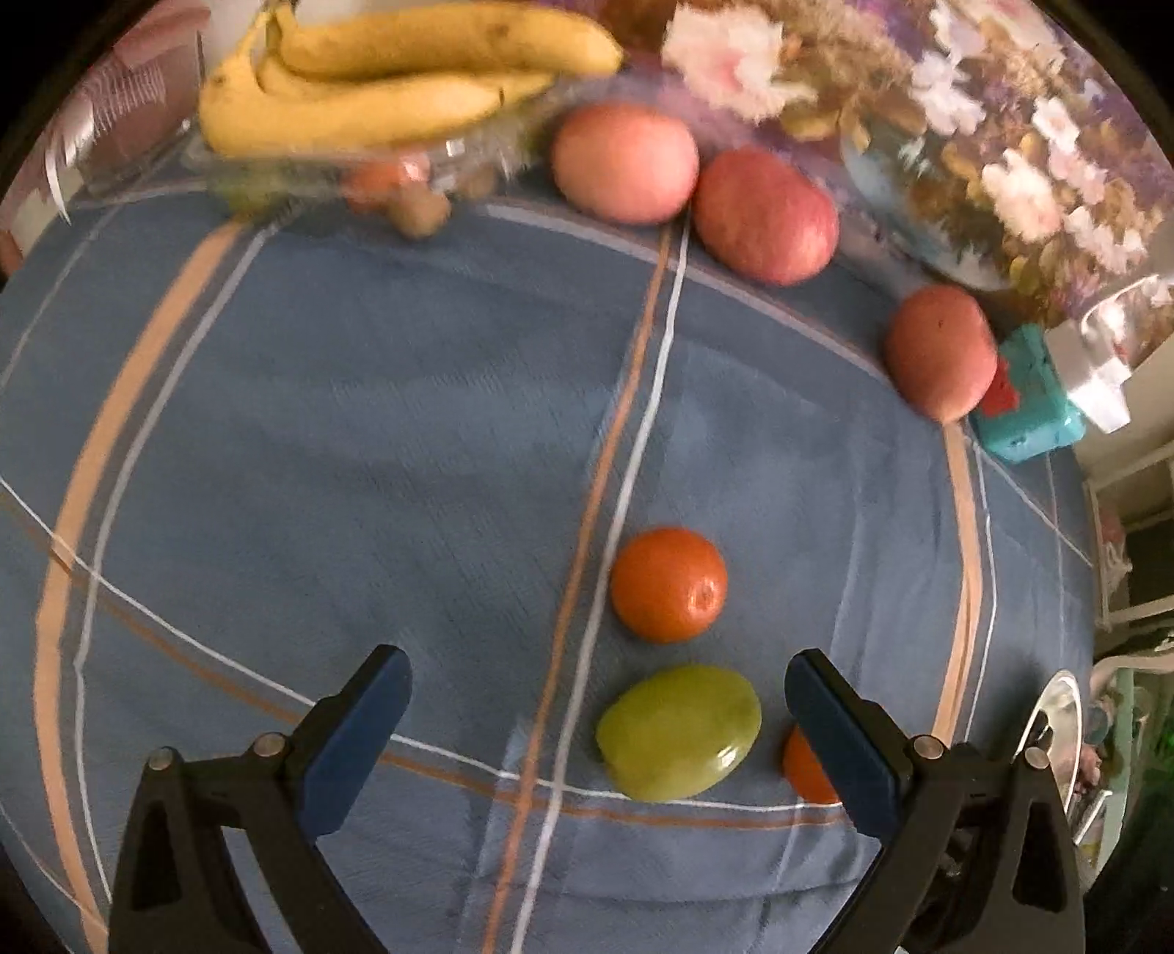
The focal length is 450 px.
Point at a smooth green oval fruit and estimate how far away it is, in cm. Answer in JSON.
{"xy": [682, 726], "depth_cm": 11.3}
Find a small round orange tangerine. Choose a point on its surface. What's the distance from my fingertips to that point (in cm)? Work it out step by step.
Where the fingertips would meet: pixel (592, 632), depth ≈ 13.1 cm
Small round orange tangerine: pixel (670, 581), depth ≈ 12.6 cm
Ahead = object depth - fingertip depth = 12.6 - 13.1 = -0.5 cm
Right of the fingertips ≈ 2.2 cm
Down from the fingertips ≈ -1.6 cm
Total distance = √(ahead² + right² + down²) = √((-0.5)² + 2.2² + (-1.6)²) = 2.8 cm
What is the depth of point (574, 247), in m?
0.180
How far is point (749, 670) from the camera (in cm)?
15.2
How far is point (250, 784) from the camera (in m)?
0.048
